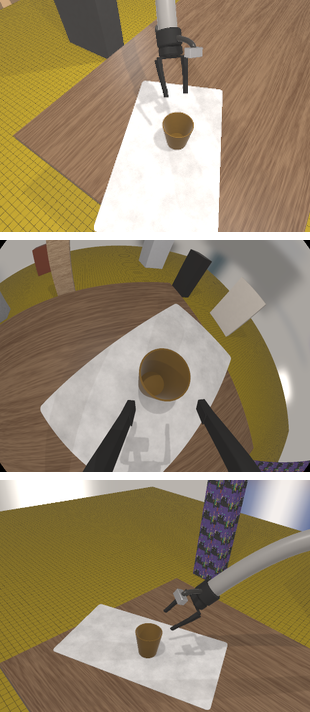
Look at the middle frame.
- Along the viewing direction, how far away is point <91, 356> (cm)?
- The camera sees point <91, 356> at a depth of 25.2 cm.
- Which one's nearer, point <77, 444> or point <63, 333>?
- Between point <77, 444> and point <63, 333>, the one more in the foreground is point <77, 444>.
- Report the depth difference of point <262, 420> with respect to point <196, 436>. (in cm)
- The distance from the camera to point <262, 420> exceeds that to point <196, 436> by 115.1 cm.
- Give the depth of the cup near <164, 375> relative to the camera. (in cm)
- The cup near <164, 375> sits 27.0 cm from the camera.
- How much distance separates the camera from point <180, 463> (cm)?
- The scene depth at point <180, 463> is 20.1 cm.
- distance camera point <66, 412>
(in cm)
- Point <66, 412> lies at roughly 18.2 cm from the camera.
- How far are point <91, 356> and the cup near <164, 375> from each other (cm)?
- The estimated distance from the cup near <164, 375> to point <91, 356> is 18.1 cm.
